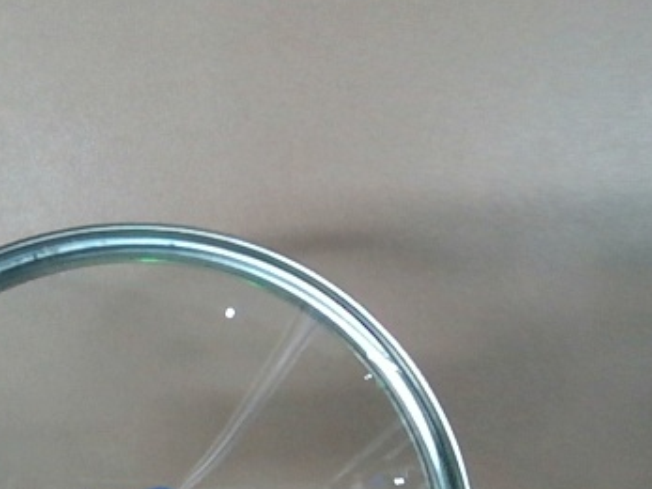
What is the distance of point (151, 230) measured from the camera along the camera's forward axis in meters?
0.181

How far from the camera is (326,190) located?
31.4 centimetres

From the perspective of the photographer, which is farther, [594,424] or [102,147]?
[594,424]

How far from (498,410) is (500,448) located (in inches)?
0.69

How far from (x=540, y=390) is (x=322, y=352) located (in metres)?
0.101

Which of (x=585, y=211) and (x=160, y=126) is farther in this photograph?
(x=585, y=211)

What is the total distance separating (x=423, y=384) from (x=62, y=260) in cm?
9.8

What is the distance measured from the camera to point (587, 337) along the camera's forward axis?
1.091ft

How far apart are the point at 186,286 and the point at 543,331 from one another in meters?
0.158

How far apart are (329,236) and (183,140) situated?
7.3 cm

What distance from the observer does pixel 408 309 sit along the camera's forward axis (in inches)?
12.64

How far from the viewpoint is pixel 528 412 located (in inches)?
13.01

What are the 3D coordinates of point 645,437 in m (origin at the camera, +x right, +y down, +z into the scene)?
(0.145, 0.088, 0.338)

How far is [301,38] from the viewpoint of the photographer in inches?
12.23

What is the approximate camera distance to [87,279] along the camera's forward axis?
29.5cm

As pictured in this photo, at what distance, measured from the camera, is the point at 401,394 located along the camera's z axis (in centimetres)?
19.3

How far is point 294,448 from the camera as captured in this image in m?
0.308

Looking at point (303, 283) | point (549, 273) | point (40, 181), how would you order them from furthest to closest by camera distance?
point (549, 273), point (40, 181), point (303, 283)

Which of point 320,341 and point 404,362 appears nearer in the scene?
point 404,362

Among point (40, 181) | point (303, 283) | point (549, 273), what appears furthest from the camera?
point (549, 273)

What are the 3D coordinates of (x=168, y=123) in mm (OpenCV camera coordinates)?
(-66, -50, 304)

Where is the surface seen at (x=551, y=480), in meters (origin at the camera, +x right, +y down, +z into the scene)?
(0.103, 0.108, 0.333)

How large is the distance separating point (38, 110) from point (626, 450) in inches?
11.76
